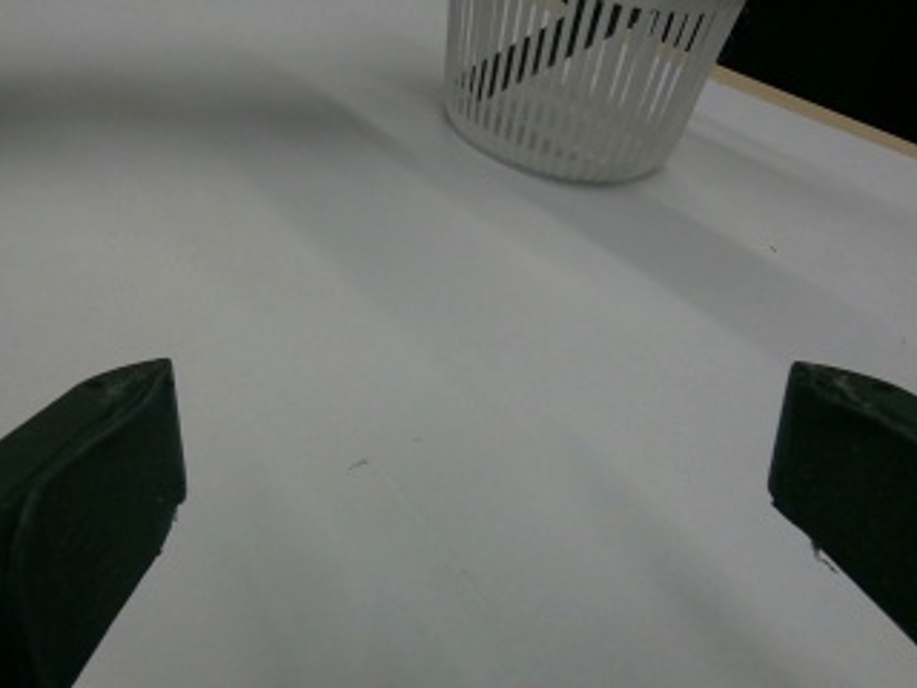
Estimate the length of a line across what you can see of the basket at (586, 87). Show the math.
Physical size ≈ 12.5 cm
Edges: (445, 91), (700, 91)
Size in pixels = 700 - 445 = 255 px
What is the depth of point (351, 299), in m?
0.231
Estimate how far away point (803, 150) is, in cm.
36.4
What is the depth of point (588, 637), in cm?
14.8
